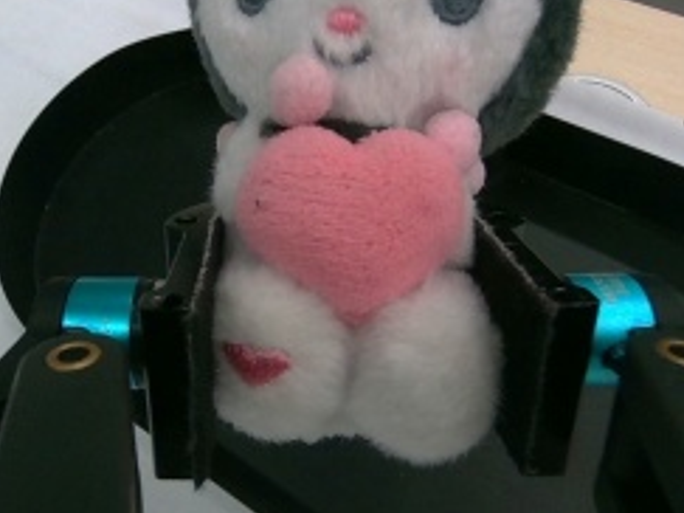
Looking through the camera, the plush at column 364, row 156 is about 8.1 cm away.
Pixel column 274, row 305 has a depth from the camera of 8.1 cm.
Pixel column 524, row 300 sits 8.2 cm from the camera.
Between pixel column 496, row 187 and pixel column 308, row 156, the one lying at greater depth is pixel column 496, row 187.
